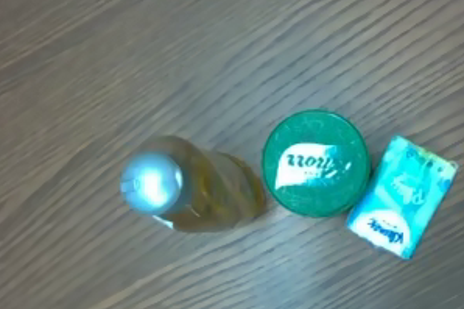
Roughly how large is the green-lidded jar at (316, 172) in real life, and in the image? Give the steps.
Actual span: about 6.3 cm
Edge pixels: (316, 110), (316, 216)
Apparent span = 216 - 110 = 106 px
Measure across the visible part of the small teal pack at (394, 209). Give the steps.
Actual span: about 7.5 cm
Edge pixels: (375, 245), (427, 149)
Apparent span = sqrt((427 - 375)^2 + (245 - 149)^2) = 109 px
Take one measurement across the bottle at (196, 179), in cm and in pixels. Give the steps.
Actual span: about 4.4 cm
Edge pixels: (179, 230), (207, 151)
Apparent span = sqrt((207 - 179)^2 + (230 - 151)^2) = 84 px
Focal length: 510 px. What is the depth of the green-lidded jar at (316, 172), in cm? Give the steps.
Distance = focal length * actual span / apparent span = 510 * 6.3 / 106 = 30.3 cm
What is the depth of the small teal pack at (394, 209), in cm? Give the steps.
Distance = focal length * actual span / apparent span = 510 * 7.5 / 109 = 35.1 cm
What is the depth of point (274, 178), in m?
0.303
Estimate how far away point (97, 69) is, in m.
0.420
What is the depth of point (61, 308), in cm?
42.4
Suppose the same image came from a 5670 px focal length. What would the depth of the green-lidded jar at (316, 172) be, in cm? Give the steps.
Distance = focal length * actual span / apparent span = 5670 * 6.3 / 106 = 337.0 cm
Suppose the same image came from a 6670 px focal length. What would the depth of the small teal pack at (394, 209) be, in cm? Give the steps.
Distance = focal length * actual span / apparent span = 6670 * 7.5 / 109 = 458.9 cm
